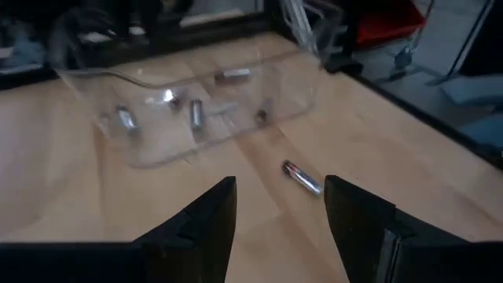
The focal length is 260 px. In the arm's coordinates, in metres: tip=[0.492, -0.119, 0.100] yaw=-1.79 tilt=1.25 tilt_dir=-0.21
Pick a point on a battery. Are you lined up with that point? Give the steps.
Battery: pixel (292, 170)
Where the gripper would land, going straight down: (273, 282)
Offset right in the picture ≈ 0.023 m
Offset up in the picture ≈ 0.090 m
Picture right, in the arm's axes = (cos(yaw), sin(yaw)) = (cos(-1.79), sin(-1.79)) = (-0.217, -0.976)
Picture up, in the arm's axes = (-sin(yaw), cos(yaw)) = (0.976, -0.217)
Move = offset right · picture right + offset up · picture up = 0.023 · (-0.217, -0.976) + 0.090 · (0.976, -0.217) = (0.083, -0.042) m
Goal = tip + move = (0.492, -0.119) + (0.083, -0.042) = (0.575, -0.161) m
Distance to move = √(0.083² + (-0.042)²) = 0.093 m
Lined up (within 0.02 m)? 0.093 ≥ 0.02, so no
